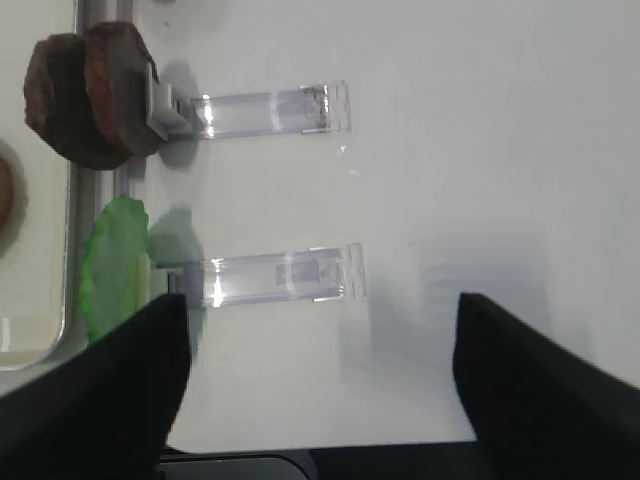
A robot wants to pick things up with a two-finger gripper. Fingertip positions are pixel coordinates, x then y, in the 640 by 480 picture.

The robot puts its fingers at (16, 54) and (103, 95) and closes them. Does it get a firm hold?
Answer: No

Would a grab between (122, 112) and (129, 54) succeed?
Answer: No

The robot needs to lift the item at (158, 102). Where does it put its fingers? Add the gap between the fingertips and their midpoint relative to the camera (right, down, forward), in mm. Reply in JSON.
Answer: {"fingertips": [[117, 152], [134, 17]], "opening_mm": 90, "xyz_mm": [-123, -89, 308]}

